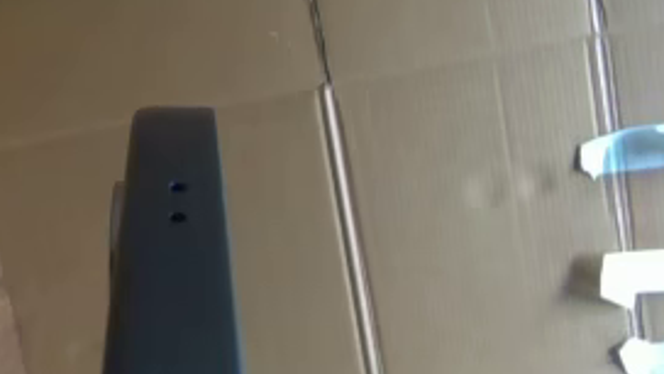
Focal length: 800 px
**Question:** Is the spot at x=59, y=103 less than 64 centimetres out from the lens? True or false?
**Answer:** false

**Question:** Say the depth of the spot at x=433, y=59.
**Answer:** 94.1 centimetres

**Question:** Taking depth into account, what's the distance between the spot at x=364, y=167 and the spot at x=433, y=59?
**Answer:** 14.4 centimetres

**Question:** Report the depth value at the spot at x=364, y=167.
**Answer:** 95.3 centimetres

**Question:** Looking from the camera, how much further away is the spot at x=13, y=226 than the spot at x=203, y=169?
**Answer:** 83.2 centimetres

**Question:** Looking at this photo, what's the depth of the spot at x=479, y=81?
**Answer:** 94.9 centimetres

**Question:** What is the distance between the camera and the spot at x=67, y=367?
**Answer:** 97.2 centimetres

